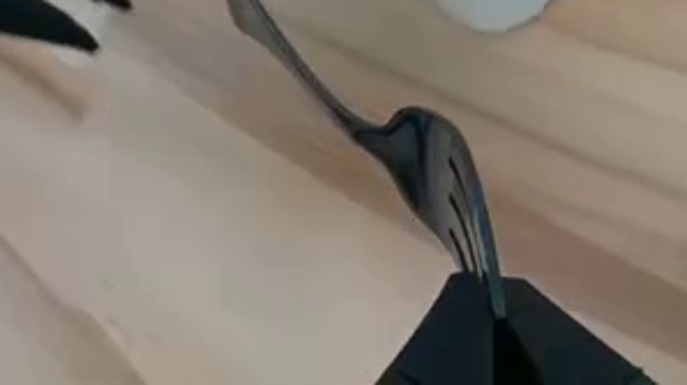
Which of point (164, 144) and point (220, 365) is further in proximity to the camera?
point (164, 144)

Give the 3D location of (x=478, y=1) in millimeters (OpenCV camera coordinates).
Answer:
(45, -63, 243)

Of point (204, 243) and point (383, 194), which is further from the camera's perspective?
point (204, 243)

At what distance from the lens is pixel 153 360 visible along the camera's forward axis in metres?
0.32

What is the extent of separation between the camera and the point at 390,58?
0.29 metres

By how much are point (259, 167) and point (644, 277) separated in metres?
0.16

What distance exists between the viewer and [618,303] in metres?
0.21

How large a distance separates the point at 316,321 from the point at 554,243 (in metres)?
0.09

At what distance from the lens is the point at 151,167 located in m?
0.35

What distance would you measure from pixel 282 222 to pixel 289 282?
25 mm

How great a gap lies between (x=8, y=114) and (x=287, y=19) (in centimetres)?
19.4

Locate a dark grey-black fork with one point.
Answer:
(365, 127)

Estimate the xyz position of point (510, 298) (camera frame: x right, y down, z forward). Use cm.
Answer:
(2.2, 1.4, 9.6)

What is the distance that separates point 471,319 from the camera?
0.09m

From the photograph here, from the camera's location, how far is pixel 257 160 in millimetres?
316

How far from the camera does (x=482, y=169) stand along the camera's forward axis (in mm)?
254

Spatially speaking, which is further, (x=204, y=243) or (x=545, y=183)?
(x=204, y=243)

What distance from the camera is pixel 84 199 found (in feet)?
1.23
